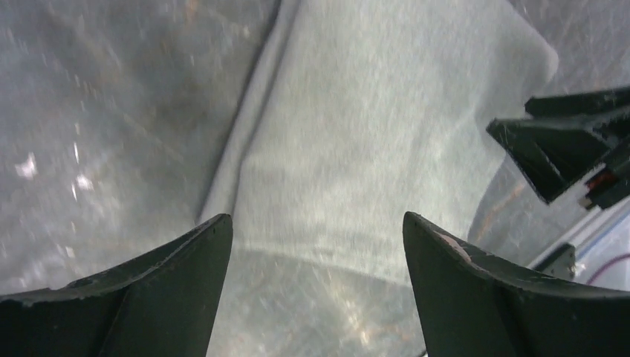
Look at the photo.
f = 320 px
How far is the surface at [249, 129] from where the picture was taken in cm?
Answer:
21.0 cm
Is it the case that the surface at [177, 181] is closer to the camera than the surface at [521, 105]? (Y/N)
Answer:
Y
Depth check: is the surface at [371, 254] in front of the surface at [331, 88] from the camera's point of view? (Y/N)
Answer:
N
camera to the surface at [379, 326] distance pls
In cm, please.
Answer:
31.9 cm
camera to the surface at [106, 198] distance pls
In cm, please.
Answer:
18.5 cm
